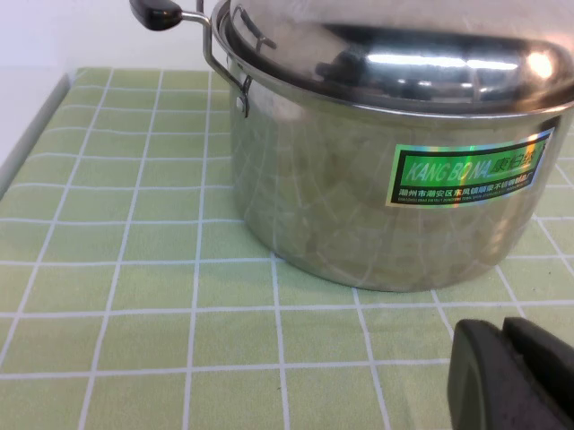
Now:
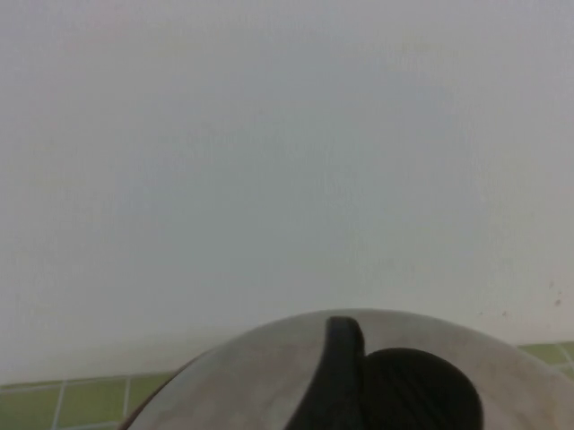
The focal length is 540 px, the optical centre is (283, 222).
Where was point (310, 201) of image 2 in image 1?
out of view
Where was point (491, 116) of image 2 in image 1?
out of view
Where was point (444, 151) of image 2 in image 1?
out of view
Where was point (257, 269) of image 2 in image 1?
out of view
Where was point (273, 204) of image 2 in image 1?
out of view
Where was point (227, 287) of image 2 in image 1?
out of view
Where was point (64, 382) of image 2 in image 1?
[159, 66]
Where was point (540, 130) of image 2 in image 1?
out of view
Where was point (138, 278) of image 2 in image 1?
out of view
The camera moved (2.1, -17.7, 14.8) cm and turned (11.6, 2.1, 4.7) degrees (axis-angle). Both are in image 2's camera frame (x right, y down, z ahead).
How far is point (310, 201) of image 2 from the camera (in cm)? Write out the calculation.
In image 1: out of view, so can't triangulate
Depth by eye ≈ 40.6 cm
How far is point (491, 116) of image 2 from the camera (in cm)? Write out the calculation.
In image 1: out of view, so can't triangulate
Depth by eye ≈ 38.4 cm
